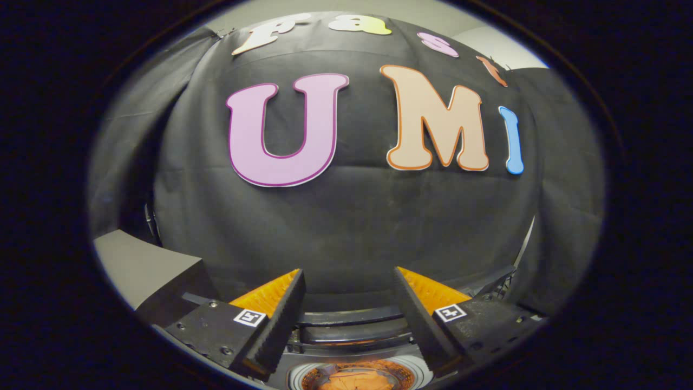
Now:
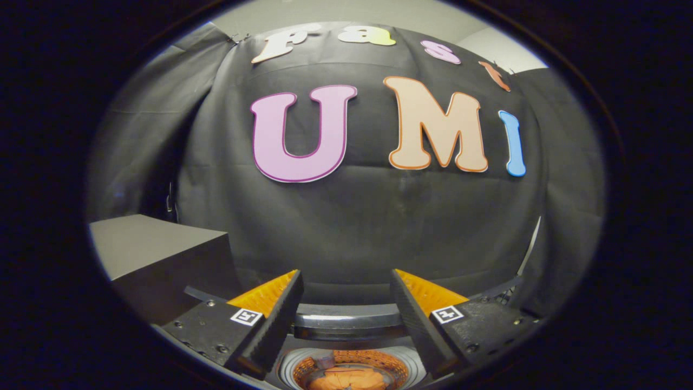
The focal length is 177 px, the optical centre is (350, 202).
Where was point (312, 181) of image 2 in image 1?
[298, 185]
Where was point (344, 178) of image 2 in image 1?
[334, 180]
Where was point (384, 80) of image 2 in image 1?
[381, 68]
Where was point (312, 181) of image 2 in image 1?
[298, 184]
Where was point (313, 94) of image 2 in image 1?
[297, 84]
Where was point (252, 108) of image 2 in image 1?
[228, 103]
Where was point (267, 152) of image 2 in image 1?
[245, 152]
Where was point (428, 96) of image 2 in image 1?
[429, 87]
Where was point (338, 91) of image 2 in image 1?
[326, 80]
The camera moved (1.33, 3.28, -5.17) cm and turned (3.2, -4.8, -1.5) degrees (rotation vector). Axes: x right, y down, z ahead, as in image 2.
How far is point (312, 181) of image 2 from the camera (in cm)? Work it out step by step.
Match in image 1: (298, 185)
Lens distortion: small
Corrected for the turn = (298, 185) rotated by (-3.2, 4.8, 1.5) degrees = (314, 194)
Shift in y = 194 - 181 = 13 px
Pixels from centre = 194 - 202 = -8 px
Depth = (focal length × move down - pixels from centre × move ahead) / shift = (177 × 3.28 - (-8) × (-5.17)) / 13 = (580.56 - 41.36) / 13 = 539.2 / 13 = 41.5 cm
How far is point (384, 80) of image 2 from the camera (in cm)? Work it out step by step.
Match in image 1: (381, 68)
Lens distortion: too large to triangulate
Depth by eye ≈ 37.2 cm
